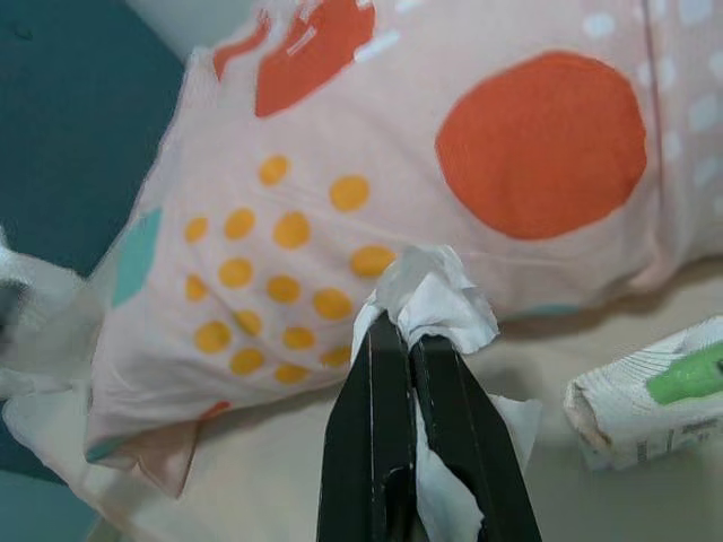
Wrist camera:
In this image, the depth of the small crumpled wad at (435,296) is roughly 9.9 centimeters.
From the tissue pack at (649,407) to the small crumpled wad at (435,296) it is 10.6 centimeters.
The distance from the camera to the tissue pack at (649,407) is 15.3 centimeters.
Along the camera's viewing axis, point (427,241) is 16.3 centimeters out.
Point (606,125) sits deeper in the scene than point (363,444), by 7.2 centimeters.
The distance from the camera to point (276,20) is 25.3 centimeters.
Point (419,182) sits 16.0 centimeters from the camera.
In this image, the depth of point (621,212) is roughly 14.9 centimeters.
